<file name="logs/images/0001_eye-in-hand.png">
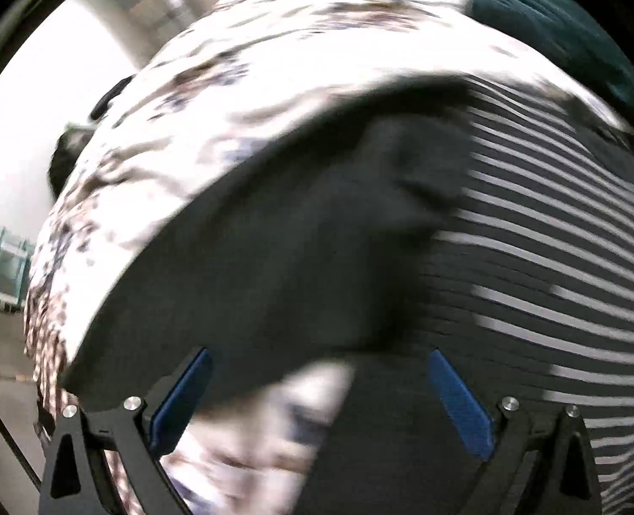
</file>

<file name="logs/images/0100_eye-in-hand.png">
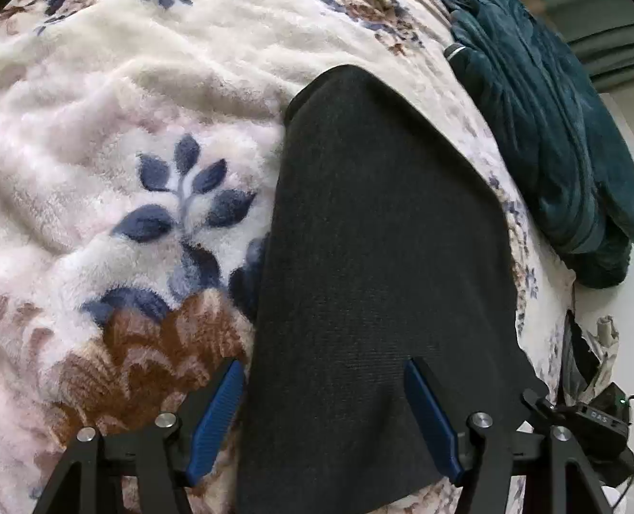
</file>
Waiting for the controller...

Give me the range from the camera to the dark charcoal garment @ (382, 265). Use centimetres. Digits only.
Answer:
15.8
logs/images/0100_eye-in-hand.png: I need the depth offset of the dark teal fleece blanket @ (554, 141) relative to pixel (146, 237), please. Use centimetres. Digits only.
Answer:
22.7
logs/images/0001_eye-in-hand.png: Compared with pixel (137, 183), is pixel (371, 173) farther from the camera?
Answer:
no
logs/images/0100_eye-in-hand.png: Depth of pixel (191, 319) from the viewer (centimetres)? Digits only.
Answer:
11.7
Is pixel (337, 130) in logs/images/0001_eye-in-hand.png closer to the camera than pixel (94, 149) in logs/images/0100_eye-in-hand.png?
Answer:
no
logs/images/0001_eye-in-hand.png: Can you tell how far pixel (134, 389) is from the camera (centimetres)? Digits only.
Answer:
15.0
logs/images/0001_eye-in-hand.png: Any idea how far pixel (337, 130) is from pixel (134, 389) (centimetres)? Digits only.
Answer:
25.6
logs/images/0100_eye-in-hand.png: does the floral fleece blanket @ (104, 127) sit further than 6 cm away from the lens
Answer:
yes
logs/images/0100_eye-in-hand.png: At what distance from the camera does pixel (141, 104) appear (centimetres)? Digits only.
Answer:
11.6
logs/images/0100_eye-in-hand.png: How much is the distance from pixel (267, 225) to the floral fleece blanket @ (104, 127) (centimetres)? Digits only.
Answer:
10.1
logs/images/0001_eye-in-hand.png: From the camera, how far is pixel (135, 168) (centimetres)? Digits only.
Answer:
24.5
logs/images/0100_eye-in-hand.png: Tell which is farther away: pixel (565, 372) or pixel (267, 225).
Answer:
pixel (565, 372)
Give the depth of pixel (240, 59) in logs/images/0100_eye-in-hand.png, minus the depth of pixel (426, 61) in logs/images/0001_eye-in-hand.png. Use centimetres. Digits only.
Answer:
-6.1
